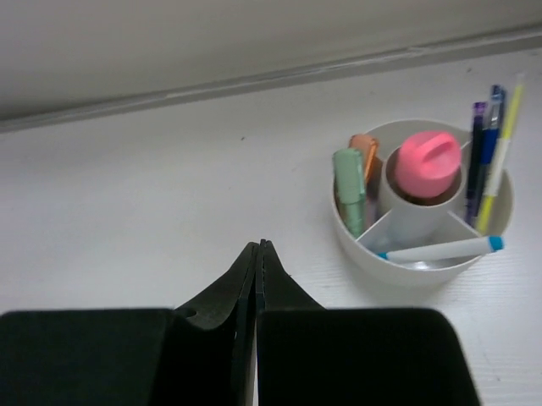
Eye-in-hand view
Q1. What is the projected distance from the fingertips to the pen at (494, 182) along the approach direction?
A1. I'd say 109 millimeters.

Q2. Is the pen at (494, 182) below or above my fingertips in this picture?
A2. In the picture, the pen at (494, 182) is above the fingertips.

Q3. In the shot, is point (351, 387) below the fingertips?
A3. Yes.

